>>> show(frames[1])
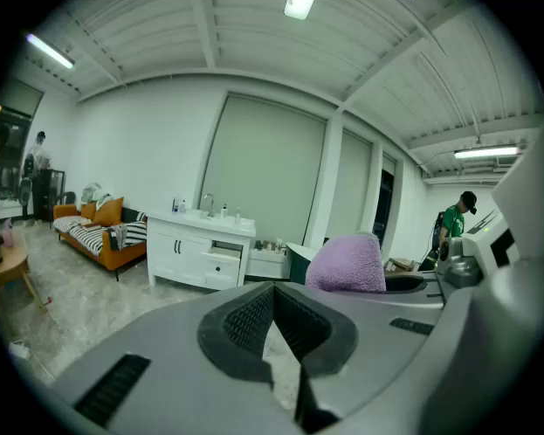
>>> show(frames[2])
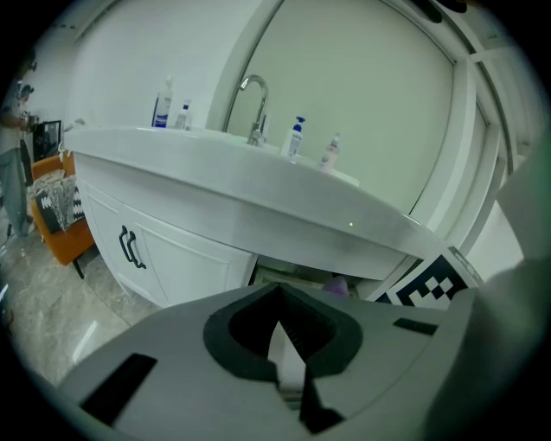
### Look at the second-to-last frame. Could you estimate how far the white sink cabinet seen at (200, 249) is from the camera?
Around 1.04 m.

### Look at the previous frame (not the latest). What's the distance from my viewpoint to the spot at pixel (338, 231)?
2.00 m.

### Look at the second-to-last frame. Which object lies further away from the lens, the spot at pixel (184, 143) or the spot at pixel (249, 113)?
The spot at pixel (249, 113) sits farther back.

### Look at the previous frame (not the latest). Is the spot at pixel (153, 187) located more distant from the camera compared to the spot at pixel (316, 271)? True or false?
true

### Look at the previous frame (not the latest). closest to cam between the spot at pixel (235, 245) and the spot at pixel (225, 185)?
That's the spot at pixel (235, 245).

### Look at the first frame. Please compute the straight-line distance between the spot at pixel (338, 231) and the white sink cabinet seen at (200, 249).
Close to 1.95 m.

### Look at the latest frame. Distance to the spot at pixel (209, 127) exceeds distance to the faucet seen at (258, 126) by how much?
About 0.10 m further away.

